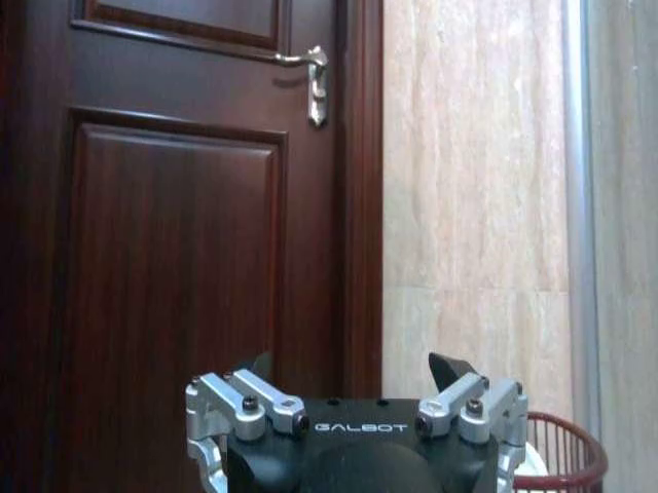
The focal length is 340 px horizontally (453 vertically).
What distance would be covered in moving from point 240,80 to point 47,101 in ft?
1.23

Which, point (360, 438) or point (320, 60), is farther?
point (320, 60)

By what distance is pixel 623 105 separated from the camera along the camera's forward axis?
34.65 inches

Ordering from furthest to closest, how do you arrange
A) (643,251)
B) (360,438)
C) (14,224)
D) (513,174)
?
(643,251)
(513,174)
(14,224)
(360,438)

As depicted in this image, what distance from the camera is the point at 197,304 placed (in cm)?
70.3

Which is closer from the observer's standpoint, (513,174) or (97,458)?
(97,458)

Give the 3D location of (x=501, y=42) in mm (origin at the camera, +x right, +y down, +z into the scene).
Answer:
(403, -379, 812)

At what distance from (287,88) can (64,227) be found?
0.51 meters

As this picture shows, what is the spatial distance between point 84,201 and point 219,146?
0.28 metres

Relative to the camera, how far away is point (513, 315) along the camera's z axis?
2.492 feet

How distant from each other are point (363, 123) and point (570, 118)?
545mm

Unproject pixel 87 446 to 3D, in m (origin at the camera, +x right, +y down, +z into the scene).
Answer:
(-0.481, 0.286, 0.641)

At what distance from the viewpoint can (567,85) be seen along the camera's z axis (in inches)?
33.01

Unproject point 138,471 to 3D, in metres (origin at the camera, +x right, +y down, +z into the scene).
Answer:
(-0.395, 0.333, 0.660)

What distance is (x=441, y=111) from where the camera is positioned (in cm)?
75.9

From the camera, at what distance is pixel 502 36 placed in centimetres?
81.4

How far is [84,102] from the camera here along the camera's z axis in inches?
26.44

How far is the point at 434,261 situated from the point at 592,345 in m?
0.40

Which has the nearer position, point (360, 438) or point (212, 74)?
point (360, 438)

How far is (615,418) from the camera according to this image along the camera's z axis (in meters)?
0.80

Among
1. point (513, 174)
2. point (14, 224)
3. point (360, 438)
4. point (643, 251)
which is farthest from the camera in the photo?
point (643, 251)

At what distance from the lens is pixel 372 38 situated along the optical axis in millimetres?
713

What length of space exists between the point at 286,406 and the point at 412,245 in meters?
0.61
